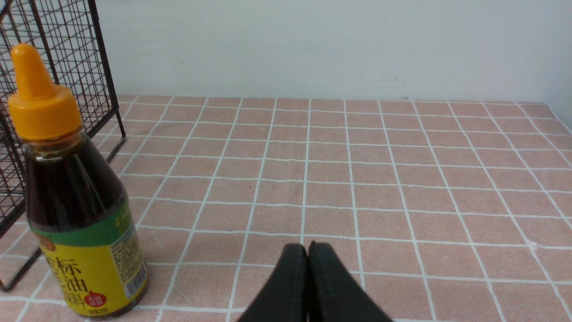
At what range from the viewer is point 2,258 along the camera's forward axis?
1.070 feet

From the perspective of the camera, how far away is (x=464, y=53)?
0.553 metres

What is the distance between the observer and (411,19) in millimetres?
526

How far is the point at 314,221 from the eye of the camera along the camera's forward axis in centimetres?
36.1

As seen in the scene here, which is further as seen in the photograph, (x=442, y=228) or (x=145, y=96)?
(x=145, y=96)

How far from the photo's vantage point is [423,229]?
35.9 centimetres

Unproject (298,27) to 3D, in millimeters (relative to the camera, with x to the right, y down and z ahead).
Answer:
(5, -185, 533)

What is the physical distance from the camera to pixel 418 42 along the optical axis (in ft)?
1.784

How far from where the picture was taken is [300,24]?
53.1 cm

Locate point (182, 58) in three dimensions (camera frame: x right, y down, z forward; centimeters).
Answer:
(-15.5, -15.1, 56.1)

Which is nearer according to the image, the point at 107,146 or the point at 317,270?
the point at 317,270

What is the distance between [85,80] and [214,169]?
0.923 feet

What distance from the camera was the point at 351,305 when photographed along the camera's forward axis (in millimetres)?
81

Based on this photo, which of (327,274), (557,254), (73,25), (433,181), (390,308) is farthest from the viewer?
(73,25)

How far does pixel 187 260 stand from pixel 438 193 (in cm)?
24.9

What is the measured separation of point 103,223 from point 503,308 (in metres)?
0.275

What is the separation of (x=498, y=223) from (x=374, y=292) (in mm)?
152

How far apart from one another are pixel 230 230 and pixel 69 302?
128mm

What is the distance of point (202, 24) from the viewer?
1.748 feet

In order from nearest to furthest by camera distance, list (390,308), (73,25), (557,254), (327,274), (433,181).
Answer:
(327,274)
(390,308)
(557,254)
(433,181)
(73,25)

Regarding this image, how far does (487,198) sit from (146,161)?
1.165 ft

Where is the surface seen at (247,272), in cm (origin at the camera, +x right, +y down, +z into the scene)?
(-3.6, 7.9, 30.9)
